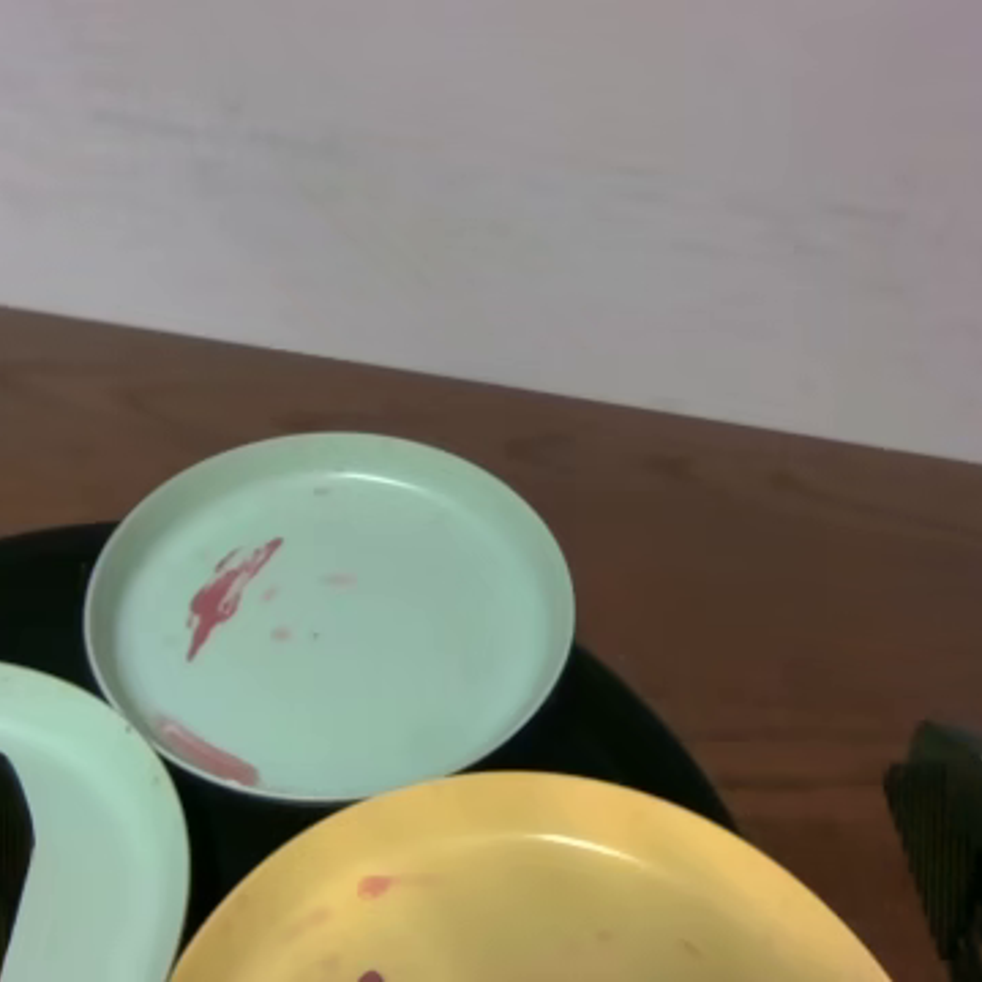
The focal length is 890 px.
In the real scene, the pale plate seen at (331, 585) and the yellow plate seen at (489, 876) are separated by 14cm, point to point.
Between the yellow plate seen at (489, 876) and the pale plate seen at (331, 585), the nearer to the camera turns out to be the yellow plate.
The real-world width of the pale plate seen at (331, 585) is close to 18cm.
